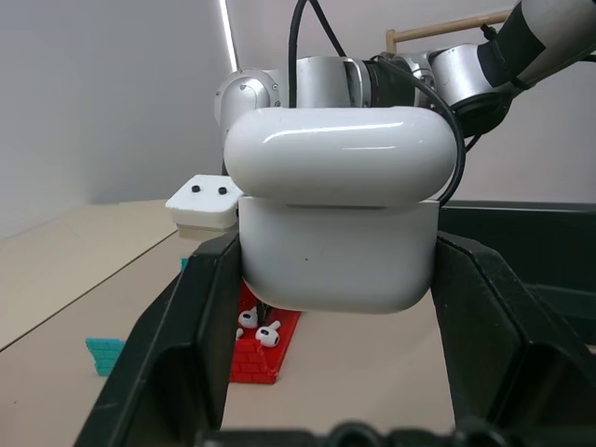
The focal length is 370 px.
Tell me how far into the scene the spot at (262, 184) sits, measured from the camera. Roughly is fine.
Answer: 80 mm
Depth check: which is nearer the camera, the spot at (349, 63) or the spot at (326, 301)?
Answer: The spot at (326, 301)
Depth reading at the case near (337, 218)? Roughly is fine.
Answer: 88 mm
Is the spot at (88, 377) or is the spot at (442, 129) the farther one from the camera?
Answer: The spot at (88, 377)
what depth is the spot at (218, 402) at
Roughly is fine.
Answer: 70 mm
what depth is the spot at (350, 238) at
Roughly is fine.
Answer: 88 mm
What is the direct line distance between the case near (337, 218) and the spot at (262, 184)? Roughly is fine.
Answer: 20 mm
